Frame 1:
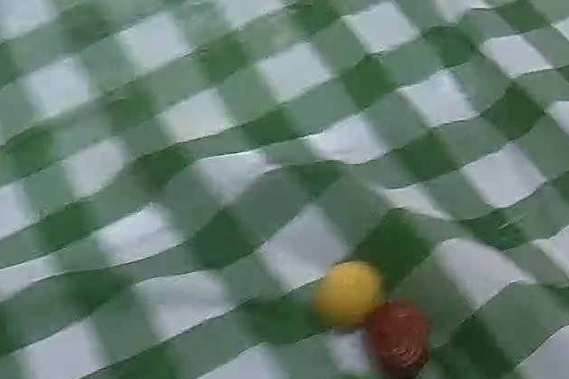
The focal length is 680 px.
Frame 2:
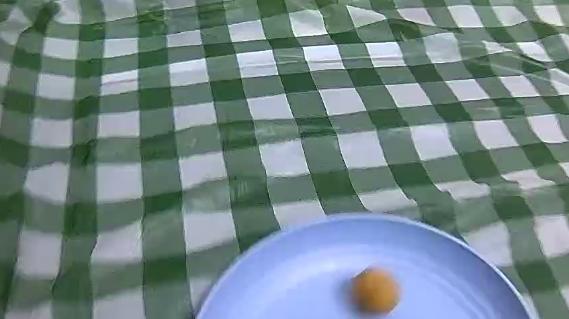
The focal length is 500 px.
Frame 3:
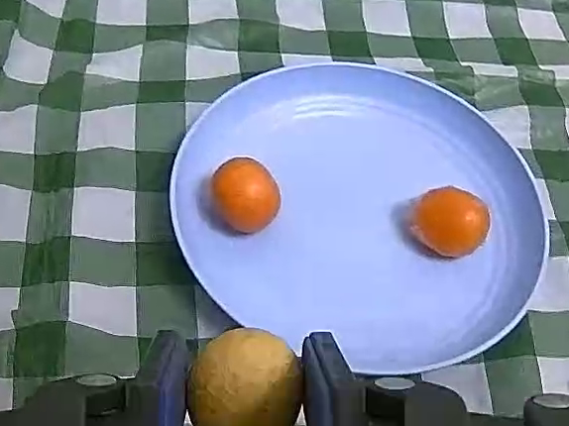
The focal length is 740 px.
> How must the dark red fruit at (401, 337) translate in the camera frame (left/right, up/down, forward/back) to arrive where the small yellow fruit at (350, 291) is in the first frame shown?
Left 17 mm, up 17 mm, forward 15 mm
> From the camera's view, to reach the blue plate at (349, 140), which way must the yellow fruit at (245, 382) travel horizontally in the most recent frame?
Right
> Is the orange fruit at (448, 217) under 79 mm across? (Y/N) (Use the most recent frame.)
Y
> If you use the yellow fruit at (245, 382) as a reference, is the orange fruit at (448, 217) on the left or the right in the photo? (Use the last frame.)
Right
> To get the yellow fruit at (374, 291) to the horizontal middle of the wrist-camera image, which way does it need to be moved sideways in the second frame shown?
Left
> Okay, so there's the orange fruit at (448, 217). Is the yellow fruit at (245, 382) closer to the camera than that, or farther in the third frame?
Closer
